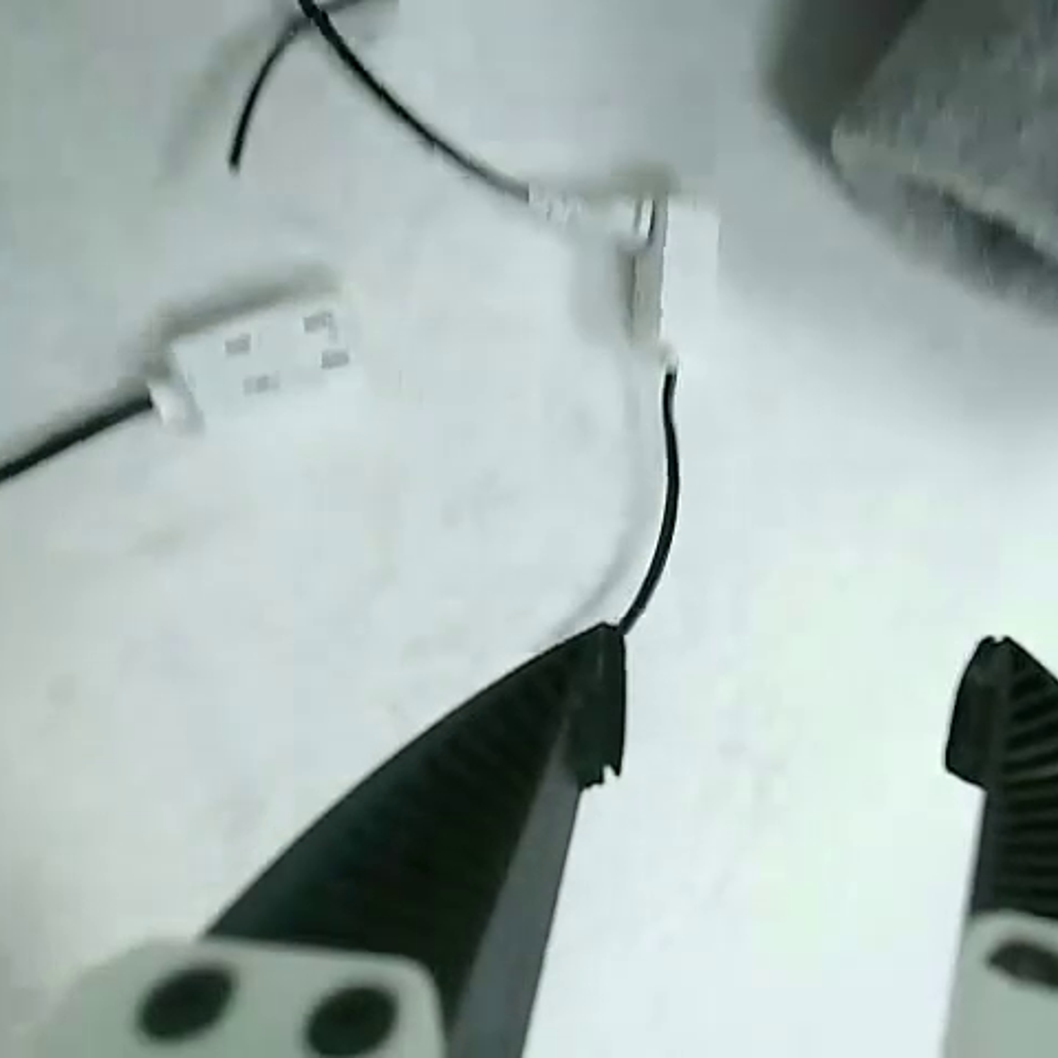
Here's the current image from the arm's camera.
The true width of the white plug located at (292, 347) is 25 mm.
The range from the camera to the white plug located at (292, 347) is 302 mm.
